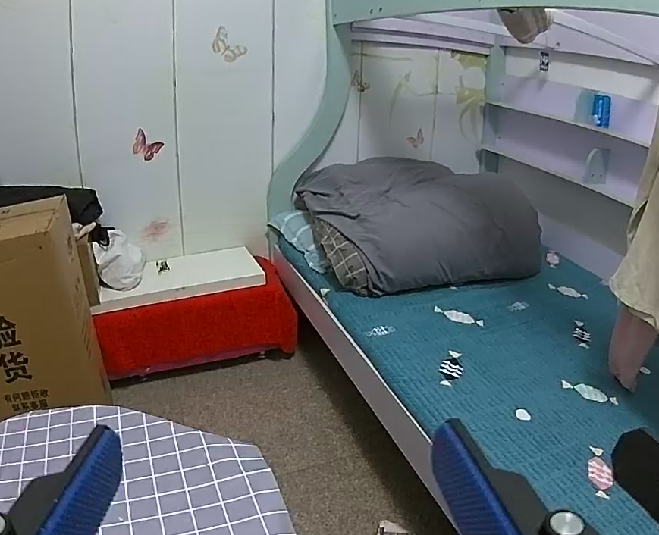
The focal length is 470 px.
Query: Point to a red bench. If something is missing from the image, reply "none".
Result: (x=196, y=323)
Query: Give me the direct distance from pixel (x=361, y=128) to the teal bed sheet at (x=514, y=361). If something is missing from the image, reply "none".
Result: 4.0 ft
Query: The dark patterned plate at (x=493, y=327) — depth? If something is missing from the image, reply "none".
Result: none
